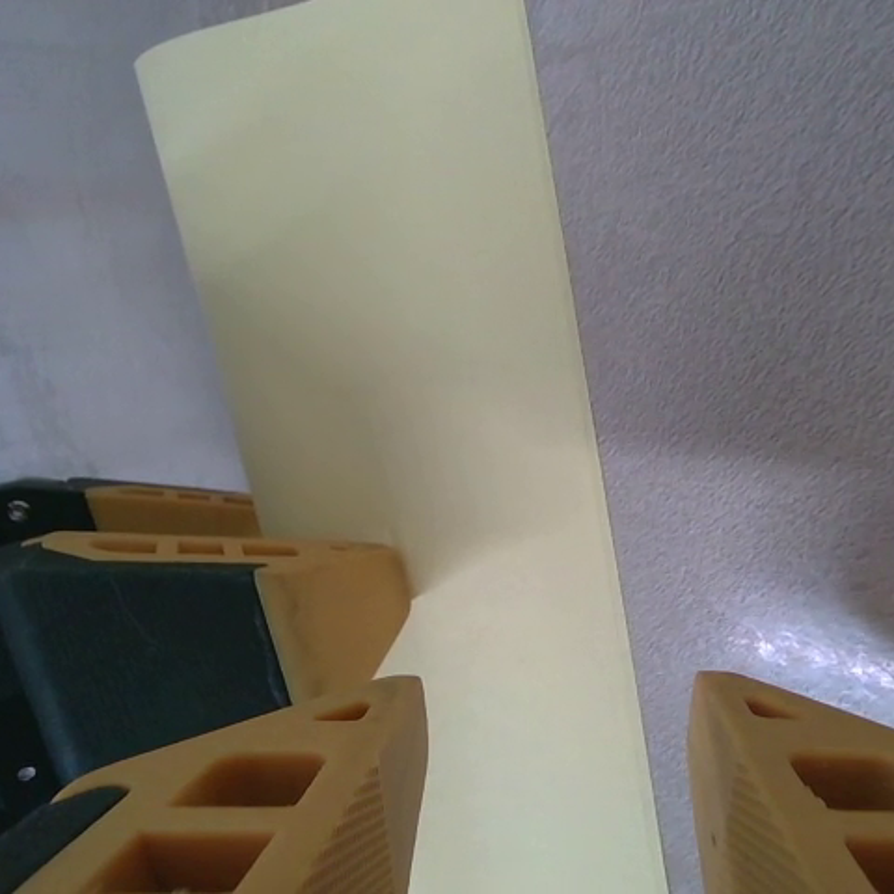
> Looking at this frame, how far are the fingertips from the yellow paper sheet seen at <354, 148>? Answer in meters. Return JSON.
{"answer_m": 0.110}
